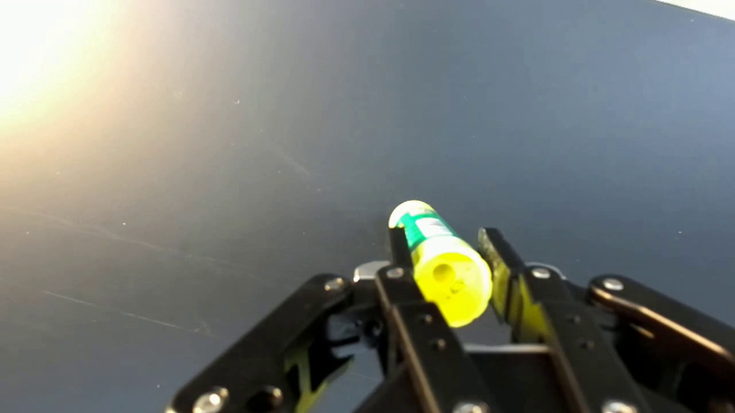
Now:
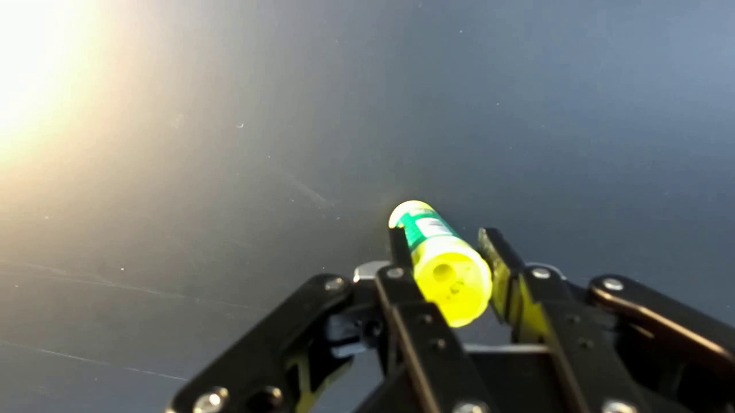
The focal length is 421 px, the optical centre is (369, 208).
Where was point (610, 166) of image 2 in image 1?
[563, 161]
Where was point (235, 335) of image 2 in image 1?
[222, 289]
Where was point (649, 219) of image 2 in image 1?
[593, 210]
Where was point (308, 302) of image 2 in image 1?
on the gripper
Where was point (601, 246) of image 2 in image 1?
[550, 231]
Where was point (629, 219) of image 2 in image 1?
[576, 209]
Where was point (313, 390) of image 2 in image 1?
on the gripper
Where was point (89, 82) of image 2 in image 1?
[104, 52]
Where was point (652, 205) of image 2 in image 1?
[597, 197]
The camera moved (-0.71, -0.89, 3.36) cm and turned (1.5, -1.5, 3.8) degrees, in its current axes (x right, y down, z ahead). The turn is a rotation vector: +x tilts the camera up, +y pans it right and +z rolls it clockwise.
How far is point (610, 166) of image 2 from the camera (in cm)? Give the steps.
In image 1: (563, 161)
Lens distortion: small
Corrected for the turn = (563, 161) rotated by (-1.5, 1.5, -3.8) degrees = (573, 158)
Parallax in x = 573 - 610 = -37 px
Pixels from centre = 573 - 369 = 204 px
Depth = (focal length * move right - pixels from centre * move ahead) / parallax = (421 * (-0.71) - 204 * 3.36) / (-37) = (-298.91 - 685.44) / (-37) = -984.35 / (-37) = 26.6 cm
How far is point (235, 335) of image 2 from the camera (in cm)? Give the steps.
In image 1: (222, 289)
Lens distortion: small
Corrected for the turn = (222, 289) rotated by (-1.5, 1.5, -3.8) degrees = (239, 309)
Parallax in y = 309 - 335 = -26 px
Pixels from centre = 309 - 208 = 101 px
Depth = (focal length * move down - pixels from centre * move ahead) / parallax = (421 * (-0.89) - 101 * 3.36) / (-26) = (-374.69 - 339.36) / (-26) = -714.05 / (-26) = 27.5 cm
